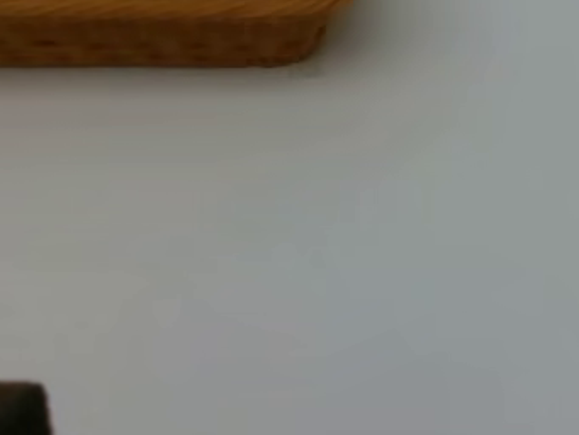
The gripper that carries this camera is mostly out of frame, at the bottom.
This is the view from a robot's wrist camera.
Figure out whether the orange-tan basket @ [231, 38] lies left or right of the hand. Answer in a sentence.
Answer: Aligning the TCP with the orange-tan basket @ [231, 38] requires a shift to the left.
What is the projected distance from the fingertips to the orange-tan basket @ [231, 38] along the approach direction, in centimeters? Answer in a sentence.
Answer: Along the tool axis, the orange-tan basket @ [231, 38] sits beyond the tool tip by 41.8cm.
